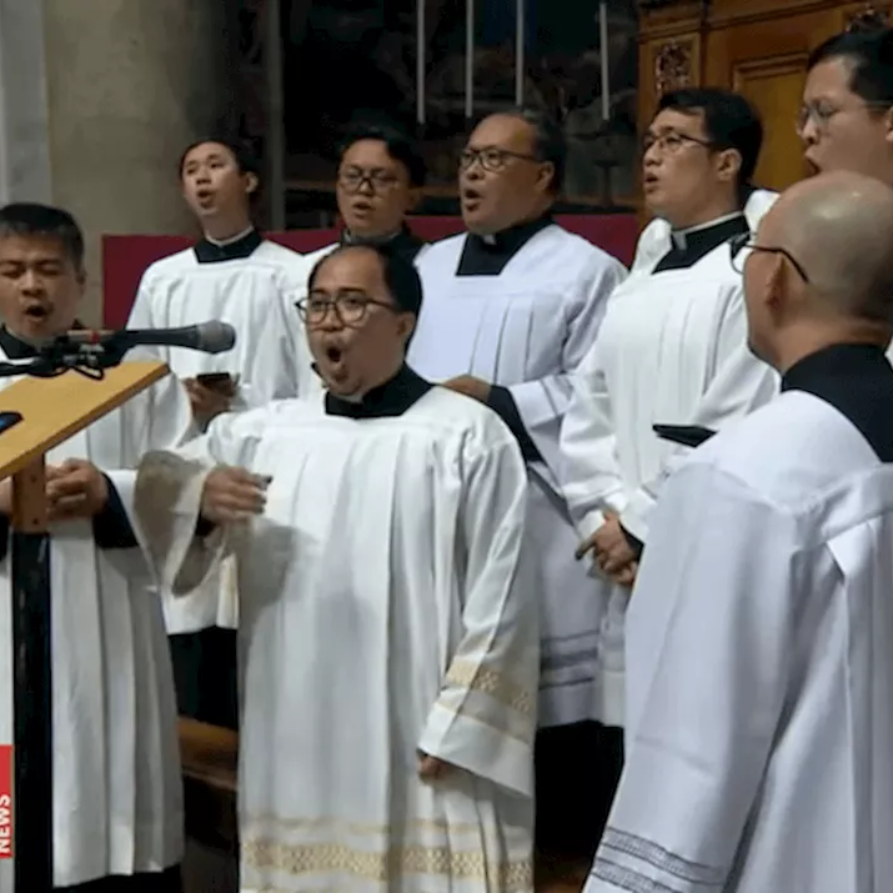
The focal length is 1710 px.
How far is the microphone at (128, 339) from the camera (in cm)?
279.1
